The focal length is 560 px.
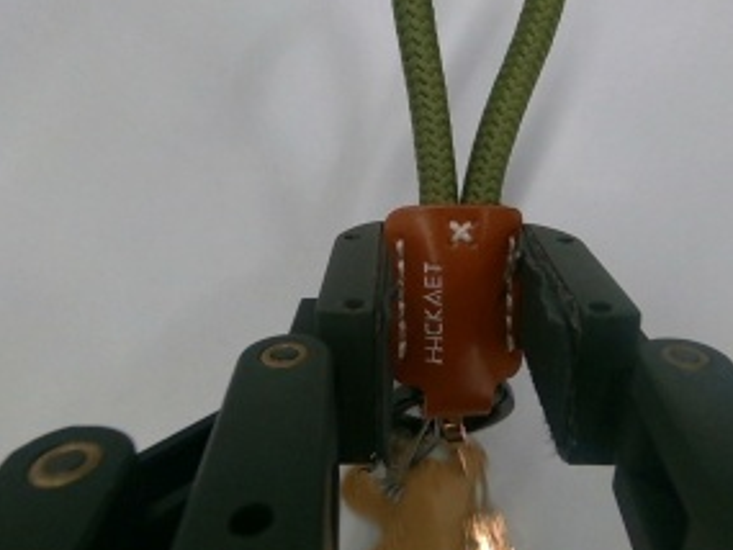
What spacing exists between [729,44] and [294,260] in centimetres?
13.1

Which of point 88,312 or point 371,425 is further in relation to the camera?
point 88,312

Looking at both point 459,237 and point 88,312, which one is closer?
point 459,237

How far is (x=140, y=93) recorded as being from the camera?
0.147 meters

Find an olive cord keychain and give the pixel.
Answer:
(453,299)

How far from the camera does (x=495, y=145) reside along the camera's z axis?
3.86 inches

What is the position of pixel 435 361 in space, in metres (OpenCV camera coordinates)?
(0.012, 0.015, 0.096)

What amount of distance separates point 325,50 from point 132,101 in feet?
0.165

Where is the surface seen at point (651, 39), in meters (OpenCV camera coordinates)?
(0.077, -0.064, 0.144)

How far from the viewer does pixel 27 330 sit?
145 mm

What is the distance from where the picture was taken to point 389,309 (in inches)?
3.58

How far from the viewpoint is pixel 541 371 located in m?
0.087

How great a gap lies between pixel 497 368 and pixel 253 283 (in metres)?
0.071

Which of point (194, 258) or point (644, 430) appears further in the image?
point (194, 258)

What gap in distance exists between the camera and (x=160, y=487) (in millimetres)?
71

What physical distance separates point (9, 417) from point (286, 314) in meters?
0.072

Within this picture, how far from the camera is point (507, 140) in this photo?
99mm

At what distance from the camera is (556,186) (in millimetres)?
143
